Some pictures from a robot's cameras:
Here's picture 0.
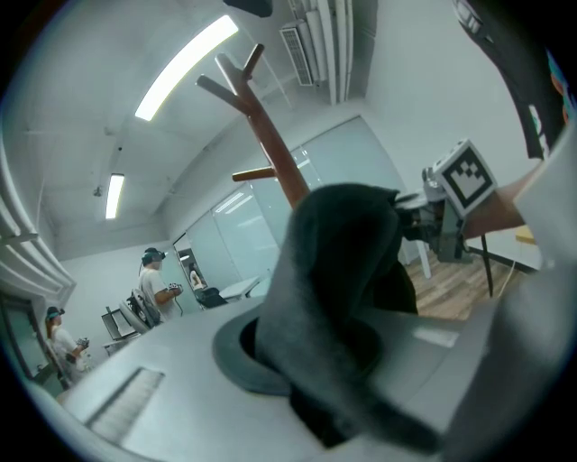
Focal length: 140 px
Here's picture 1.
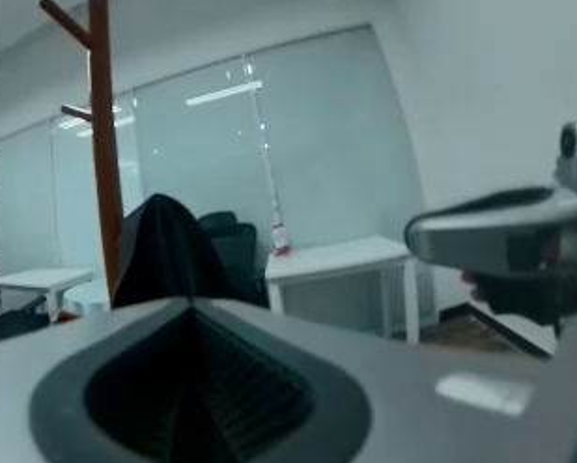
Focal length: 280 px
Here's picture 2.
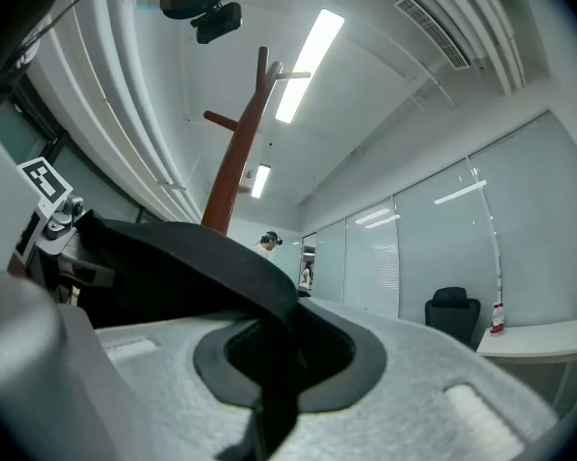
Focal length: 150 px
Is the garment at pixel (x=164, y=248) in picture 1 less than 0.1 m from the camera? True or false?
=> False.
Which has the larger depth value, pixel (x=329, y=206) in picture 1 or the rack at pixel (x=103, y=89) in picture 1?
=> Pixel (x=329, y=206) in picture 1.
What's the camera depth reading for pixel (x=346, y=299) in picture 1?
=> Approx. 2.34 m.
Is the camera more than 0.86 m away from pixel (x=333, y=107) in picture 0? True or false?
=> True.
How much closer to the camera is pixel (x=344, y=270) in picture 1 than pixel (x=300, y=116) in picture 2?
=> 0.27 m.
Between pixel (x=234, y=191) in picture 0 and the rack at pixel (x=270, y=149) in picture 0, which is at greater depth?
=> Pixel (x=234, y=191) in picture 0.
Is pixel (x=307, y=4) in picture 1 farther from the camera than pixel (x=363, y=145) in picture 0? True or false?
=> True.
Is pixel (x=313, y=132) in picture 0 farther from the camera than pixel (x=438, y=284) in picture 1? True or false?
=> False.
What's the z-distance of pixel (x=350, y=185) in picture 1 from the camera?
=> Approx. 2.34 m.
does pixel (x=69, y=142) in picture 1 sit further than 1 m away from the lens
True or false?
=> True.
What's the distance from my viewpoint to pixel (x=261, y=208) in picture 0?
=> Approx. 2.34 m.
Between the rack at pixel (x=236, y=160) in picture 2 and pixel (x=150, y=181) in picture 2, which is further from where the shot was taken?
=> Pixel (x=150, y=181) in picture 2.
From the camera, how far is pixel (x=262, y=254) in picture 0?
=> Approx. 2.42 m.
